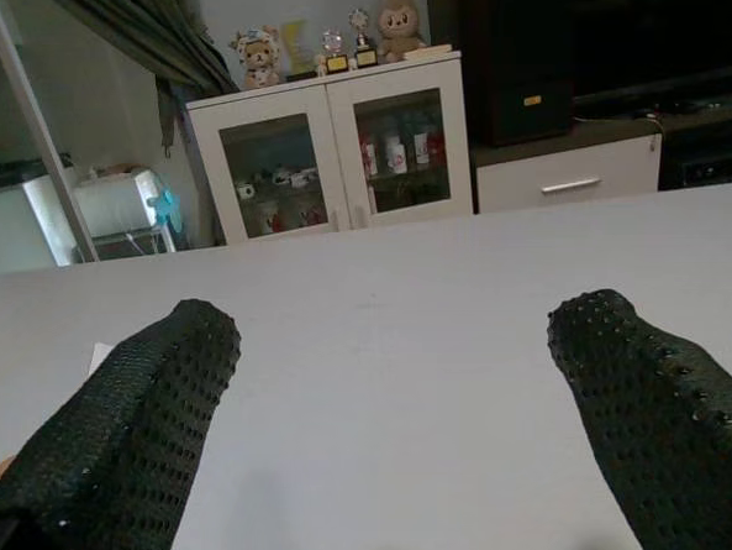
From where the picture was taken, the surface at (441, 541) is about 19.0 centimeters away.
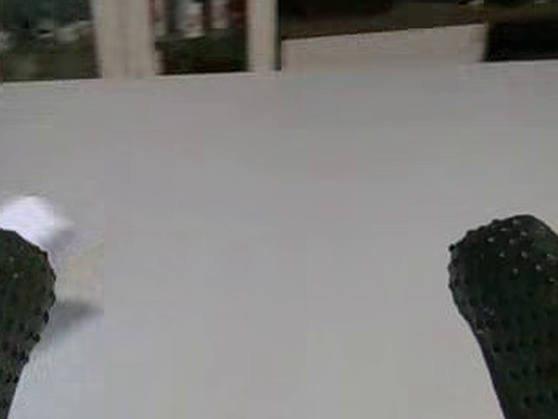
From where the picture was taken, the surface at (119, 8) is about 121.8 centimeters away.
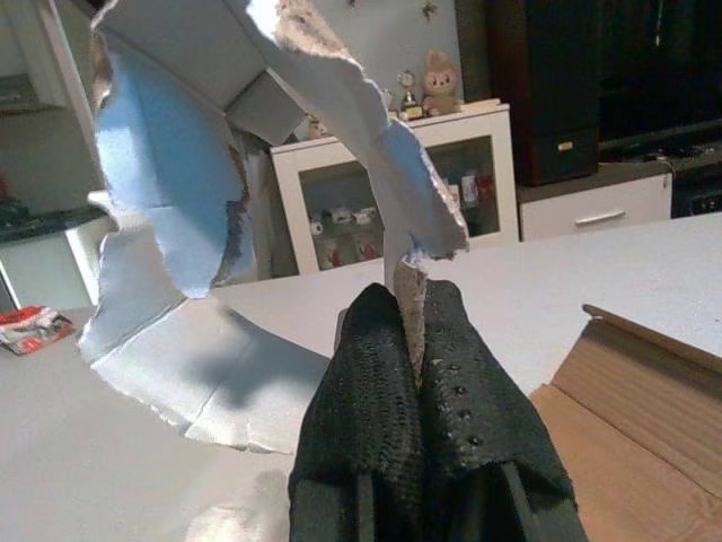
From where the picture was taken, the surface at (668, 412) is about 21.9 centimeters away.
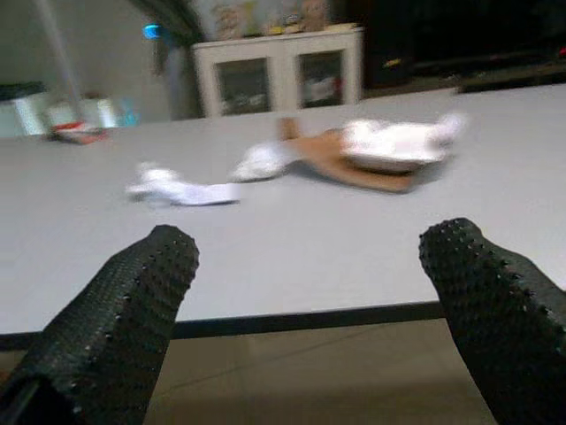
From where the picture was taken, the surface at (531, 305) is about 6.3 centimeters away.
